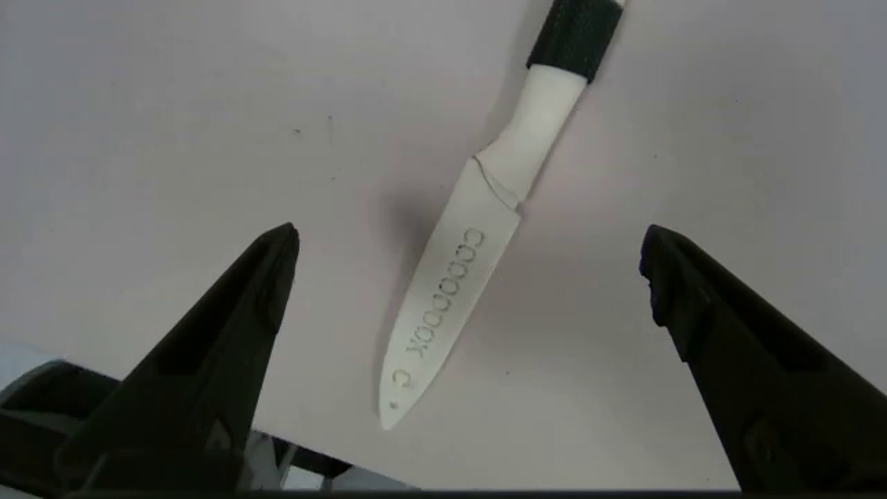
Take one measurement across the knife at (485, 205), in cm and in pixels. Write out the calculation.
Actual size: about 2.5 cm
Edges: (453, 189), (519, 222)
Size in the image = sqrt((519 - 453)^2 + (222 - 189)^2) = 74 px
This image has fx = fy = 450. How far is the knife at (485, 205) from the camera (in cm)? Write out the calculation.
Depth = focal length * actual size / size in the image = 450 * 2.5 / 74 = 15.2 cm
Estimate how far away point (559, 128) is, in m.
0.146
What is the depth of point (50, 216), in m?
0.169
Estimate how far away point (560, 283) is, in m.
0.165
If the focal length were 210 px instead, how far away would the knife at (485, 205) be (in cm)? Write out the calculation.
Depth = focal length * actual size / size in the image = 210 * 2.5 / 74 = 7.1 cm
